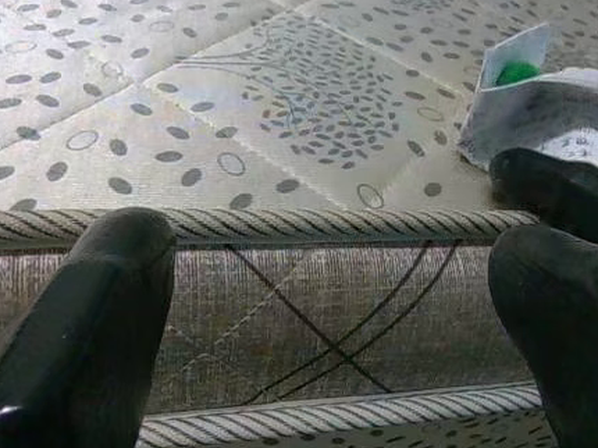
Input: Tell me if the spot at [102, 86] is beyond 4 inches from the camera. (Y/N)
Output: Y.
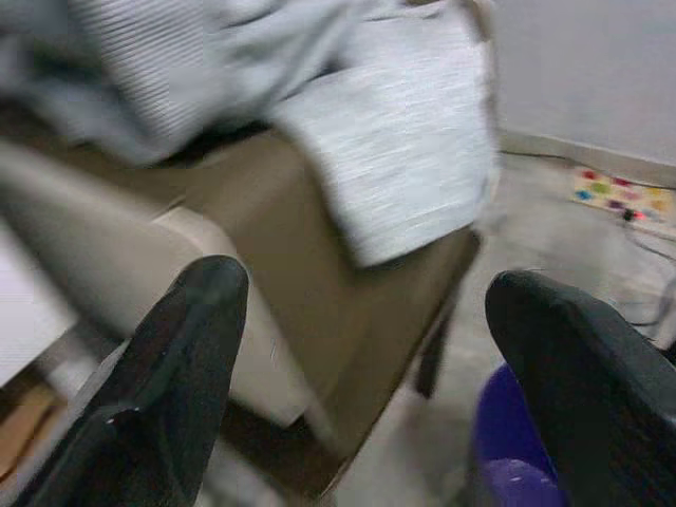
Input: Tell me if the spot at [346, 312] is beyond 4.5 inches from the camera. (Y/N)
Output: Y.
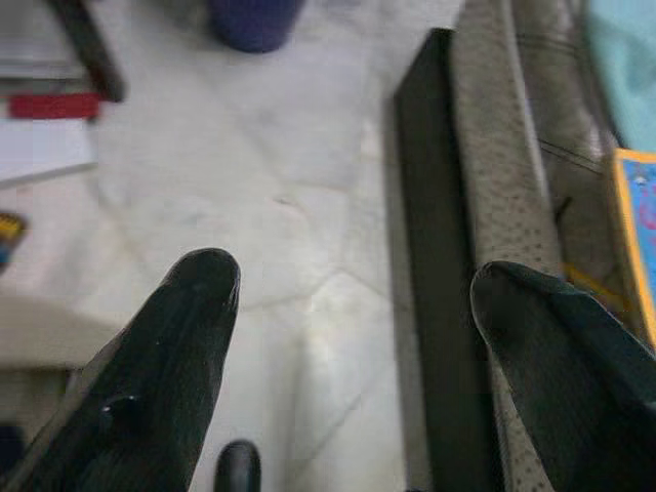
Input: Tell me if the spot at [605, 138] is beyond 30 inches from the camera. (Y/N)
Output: N.
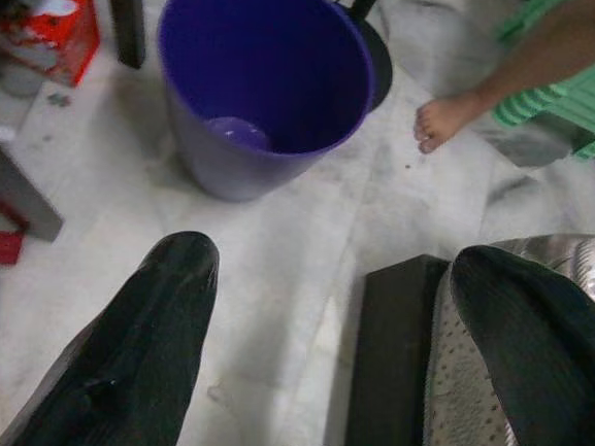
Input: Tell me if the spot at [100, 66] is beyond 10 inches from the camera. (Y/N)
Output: Y.
